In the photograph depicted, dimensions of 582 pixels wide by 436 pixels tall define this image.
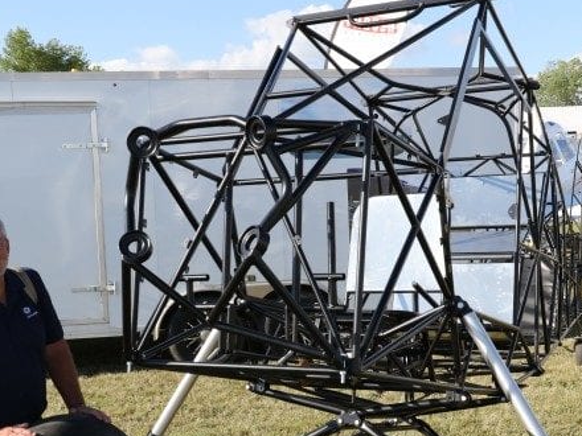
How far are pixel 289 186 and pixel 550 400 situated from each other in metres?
5.63

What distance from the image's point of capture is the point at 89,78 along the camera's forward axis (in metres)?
9.81

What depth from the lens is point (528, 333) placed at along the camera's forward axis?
5.26 metres

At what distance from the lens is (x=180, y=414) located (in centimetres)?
750

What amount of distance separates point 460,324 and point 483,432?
349cm

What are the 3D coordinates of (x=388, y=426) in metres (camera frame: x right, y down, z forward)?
(0.41, 0.88, 3.40)

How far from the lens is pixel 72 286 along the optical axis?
9.60m

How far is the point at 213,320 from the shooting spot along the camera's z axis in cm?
270

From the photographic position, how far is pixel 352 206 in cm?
502

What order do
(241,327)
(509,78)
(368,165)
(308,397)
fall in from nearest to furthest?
(368,165), (241,327), (308,397), (509,78)

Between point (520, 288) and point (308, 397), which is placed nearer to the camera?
point (308, 397)

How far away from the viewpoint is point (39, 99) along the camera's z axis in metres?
9.56

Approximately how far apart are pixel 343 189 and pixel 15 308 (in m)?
7.12

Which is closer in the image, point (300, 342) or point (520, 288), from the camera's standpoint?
point (300, 342)

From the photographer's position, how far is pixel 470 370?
378 centimetres

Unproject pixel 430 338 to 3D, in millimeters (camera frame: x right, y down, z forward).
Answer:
(583, 507, 3401)

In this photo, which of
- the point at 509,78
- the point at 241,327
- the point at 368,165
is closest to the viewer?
the point at 368,165

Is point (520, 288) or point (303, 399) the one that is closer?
point (303, 399)

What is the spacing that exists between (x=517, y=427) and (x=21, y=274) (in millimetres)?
4395

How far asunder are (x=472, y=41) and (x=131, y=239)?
6.57ft

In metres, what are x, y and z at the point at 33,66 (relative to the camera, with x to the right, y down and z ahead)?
(-17.89, -10.42, 58.52)

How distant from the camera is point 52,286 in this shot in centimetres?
951

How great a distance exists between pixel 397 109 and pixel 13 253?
251 inches
